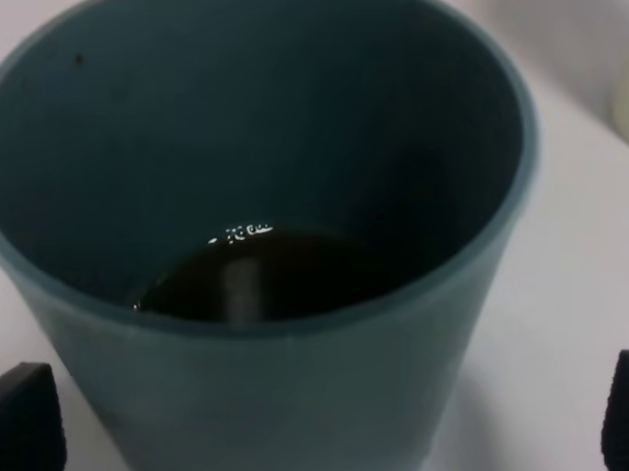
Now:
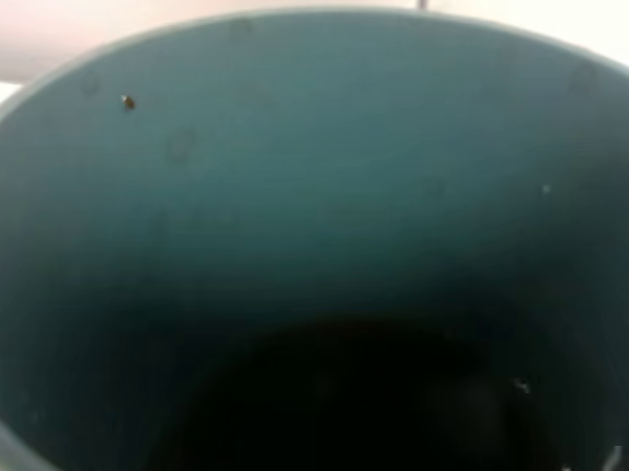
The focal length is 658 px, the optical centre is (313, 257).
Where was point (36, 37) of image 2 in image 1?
out of view
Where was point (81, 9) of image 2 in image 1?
out of view
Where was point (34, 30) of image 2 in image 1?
out of view
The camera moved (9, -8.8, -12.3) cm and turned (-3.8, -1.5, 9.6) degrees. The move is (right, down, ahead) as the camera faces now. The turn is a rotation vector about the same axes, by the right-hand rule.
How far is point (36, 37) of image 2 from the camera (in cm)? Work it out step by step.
Match in image 1: out of view, so can't triangulate
Estimated depth ≈ 43.1 cm
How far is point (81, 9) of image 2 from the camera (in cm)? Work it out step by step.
Match in image 1: out of view, so can't triangulate
Estimated depth ≈ 40.7 cm
